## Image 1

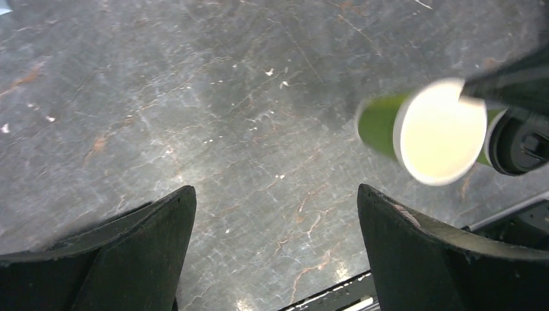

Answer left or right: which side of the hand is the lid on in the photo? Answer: Right
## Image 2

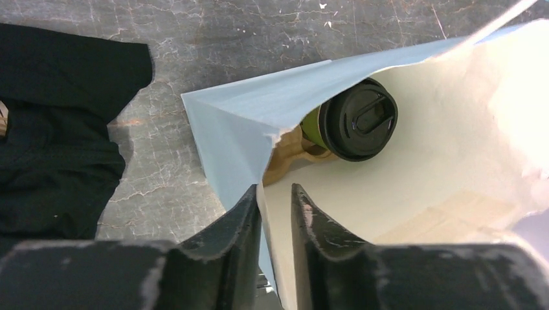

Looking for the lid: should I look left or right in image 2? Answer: Right
